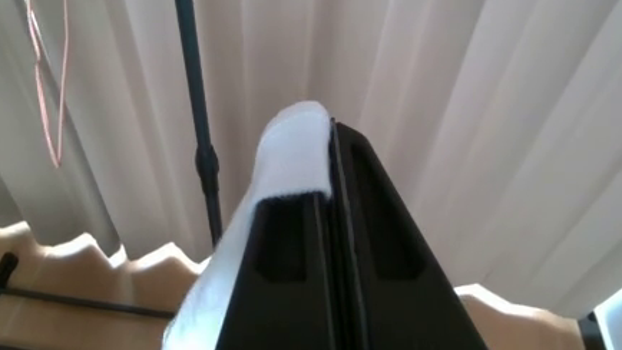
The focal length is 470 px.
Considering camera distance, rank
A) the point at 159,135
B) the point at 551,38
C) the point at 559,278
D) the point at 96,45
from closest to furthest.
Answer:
the point at 551,38, the point at 96,45, the point at 159,135, the point at 559,278

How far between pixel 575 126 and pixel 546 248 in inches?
17.36

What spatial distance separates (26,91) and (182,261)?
0.706 metres

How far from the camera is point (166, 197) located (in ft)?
4.120

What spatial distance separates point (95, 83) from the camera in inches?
37.79

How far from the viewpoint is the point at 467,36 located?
0.773 meters

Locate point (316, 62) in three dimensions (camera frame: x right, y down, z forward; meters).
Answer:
(0.011, -0.214, 0.888)

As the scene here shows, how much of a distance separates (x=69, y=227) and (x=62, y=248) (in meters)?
0.108

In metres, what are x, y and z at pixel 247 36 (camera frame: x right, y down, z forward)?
(-0.109, -0.240, 0.801)

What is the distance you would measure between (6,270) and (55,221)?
221 mm

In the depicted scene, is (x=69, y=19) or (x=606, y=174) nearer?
(x=69, y=19)

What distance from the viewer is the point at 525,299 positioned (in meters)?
1.430

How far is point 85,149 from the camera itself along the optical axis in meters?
1.077

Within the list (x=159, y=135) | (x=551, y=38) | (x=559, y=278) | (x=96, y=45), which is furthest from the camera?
(x=559, y=278)

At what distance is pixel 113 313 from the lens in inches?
53.72

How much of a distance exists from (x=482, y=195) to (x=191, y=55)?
782 mm

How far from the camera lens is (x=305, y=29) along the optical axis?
83.4cm

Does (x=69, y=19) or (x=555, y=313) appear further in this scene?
(x=555, y=313)

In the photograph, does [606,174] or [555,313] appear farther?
[555,313]

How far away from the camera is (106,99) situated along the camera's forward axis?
0.996m

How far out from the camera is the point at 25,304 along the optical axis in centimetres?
135.6

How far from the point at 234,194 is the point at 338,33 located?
1.825ft

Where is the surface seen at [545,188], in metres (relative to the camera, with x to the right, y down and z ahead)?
(0.509, 0.029, 1.043)
